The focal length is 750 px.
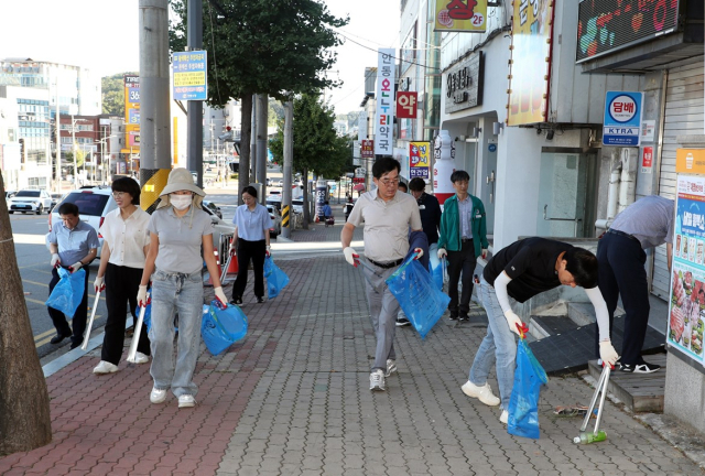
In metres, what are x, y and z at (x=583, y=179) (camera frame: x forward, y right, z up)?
(14.46, 4.43, 1.13)

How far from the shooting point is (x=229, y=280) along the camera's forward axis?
14.4 metres

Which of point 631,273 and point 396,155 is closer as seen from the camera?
point 631,273

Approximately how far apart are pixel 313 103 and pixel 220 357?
130ft

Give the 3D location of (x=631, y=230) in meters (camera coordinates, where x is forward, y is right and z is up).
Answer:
(6.16, 2.28, 0.06)

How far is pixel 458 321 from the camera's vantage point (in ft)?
31.1

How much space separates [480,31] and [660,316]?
31.5 ft

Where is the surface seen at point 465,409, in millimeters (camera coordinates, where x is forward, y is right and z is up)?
(5875, 880, -1335)

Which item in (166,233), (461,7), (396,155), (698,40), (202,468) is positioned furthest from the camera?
(396,155)

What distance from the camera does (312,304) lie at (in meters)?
11.5

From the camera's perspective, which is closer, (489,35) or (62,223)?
(62,223)

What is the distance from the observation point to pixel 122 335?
711 centimetres

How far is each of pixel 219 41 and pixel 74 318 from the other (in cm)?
1116

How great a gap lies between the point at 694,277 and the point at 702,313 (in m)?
0.24

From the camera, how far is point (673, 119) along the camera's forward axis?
9508 mm

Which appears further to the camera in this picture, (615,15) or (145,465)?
(615,15)

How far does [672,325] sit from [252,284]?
9.84m

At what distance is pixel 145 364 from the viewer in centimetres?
738

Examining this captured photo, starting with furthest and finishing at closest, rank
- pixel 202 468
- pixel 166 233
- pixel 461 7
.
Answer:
pixel 461 7 > pixel 166 233 > pixel 202 468

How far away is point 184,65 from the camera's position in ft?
37.9

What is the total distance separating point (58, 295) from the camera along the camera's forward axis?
820 cm

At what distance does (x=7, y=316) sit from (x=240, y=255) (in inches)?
250

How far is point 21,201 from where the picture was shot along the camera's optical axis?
4359 cm
